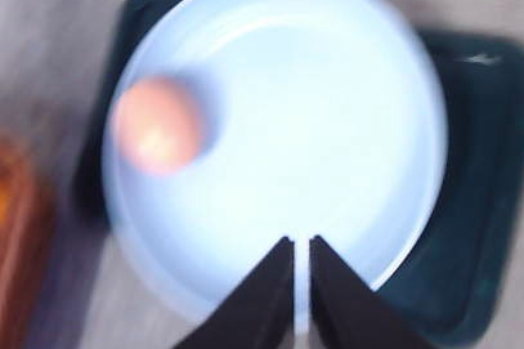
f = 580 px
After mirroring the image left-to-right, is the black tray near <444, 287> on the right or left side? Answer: Left
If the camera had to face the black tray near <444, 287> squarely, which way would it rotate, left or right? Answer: Right
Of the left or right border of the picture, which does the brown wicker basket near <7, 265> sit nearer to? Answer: Left
